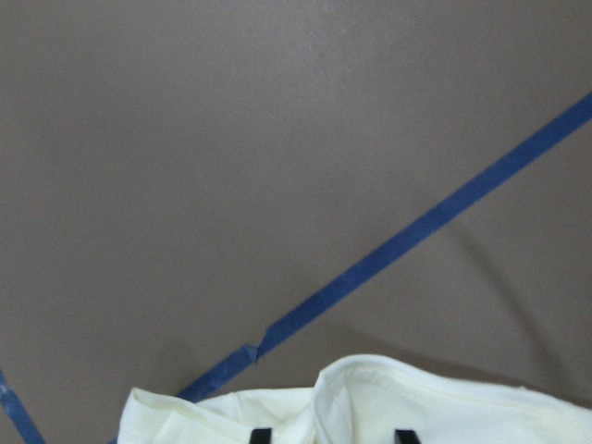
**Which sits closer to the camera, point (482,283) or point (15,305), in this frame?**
point (482,283)

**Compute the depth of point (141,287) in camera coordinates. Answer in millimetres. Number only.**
222

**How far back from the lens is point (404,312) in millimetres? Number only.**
204

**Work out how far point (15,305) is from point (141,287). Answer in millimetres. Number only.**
73

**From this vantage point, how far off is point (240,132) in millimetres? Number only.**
219

